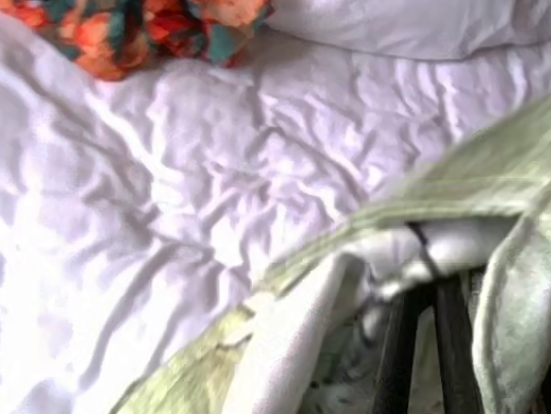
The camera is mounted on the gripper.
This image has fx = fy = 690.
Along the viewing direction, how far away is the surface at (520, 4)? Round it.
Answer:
95 cm
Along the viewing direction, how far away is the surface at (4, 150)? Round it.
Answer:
75 cm
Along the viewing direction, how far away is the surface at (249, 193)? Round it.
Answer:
78 cm
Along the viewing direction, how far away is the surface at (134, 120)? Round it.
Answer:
82 cm
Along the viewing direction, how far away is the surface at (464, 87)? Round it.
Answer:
96 cm
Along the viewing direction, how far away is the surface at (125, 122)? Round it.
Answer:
81 cm
